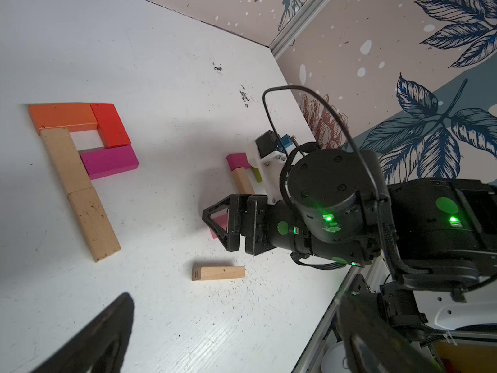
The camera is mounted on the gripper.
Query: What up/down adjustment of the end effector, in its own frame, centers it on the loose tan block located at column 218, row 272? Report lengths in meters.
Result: Move 0.144 meters down.
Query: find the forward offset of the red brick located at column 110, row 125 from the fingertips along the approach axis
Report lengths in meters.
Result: I'd say 0.220 meters.
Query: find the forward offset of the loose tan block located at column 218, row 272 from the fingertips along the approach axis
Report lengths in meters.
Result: I'd say 0.142 meters.
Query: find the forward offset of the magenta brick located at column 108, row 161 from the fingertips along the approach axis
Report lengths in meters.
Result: I'd say 0.182 meters.
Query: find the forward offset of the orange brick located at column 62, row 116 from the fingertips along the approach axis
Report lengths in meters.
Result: I'd say 0.192 meters.
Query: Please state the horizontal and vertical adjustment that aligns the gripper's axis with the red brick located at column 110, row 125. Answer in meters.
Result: It's 0.166 meters to the left and 0.026 meters up.
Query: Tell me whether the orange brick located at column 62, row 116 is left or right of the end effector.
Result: Easy: left.
